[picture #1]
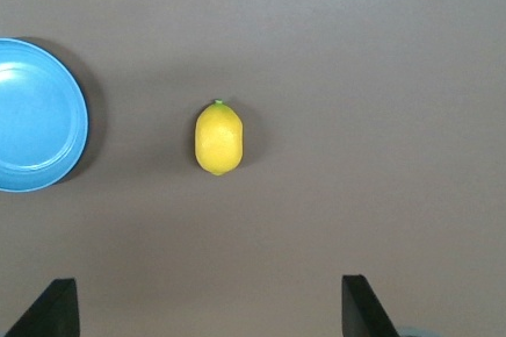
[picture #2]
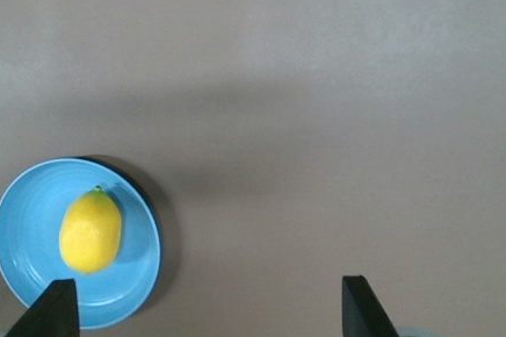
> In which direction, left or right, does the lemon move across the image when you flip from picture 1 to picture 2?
left
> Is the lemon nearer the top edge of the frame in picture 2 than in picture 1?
no
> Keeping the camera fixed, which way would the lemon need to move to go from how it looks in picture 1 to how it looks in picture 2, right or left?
left
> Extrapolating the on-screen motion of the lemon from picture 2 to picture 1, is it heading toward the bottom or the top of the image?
the top
